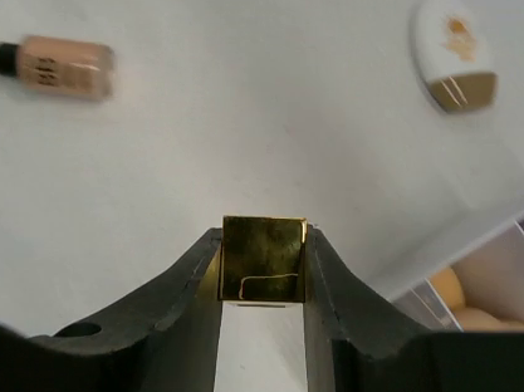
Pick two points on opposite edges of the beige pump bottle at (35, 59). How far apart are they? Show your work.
Physical span ≈ 3.3 cm
Edge pixels: (32, 88), (38, 37)
Span in pixels = sqrt((38 - 32)^2 + (88 - 37)^2) = 51 px
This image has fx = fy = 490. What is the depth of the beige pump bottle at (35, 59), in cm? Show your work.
Distance = focal length * physical span / span in pixels = 490 * 3.3 / 51 = 31.7 cm
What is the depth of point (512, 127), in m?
0.393
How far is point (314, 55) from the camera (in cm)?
37.9
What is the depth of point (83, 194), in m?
0.333
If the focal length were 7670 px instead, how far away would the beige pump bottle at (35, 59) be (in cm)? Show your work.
Distance = focal length * physical span / span in pixels = 7670 * 3.3 / 51 = 496.3 cm
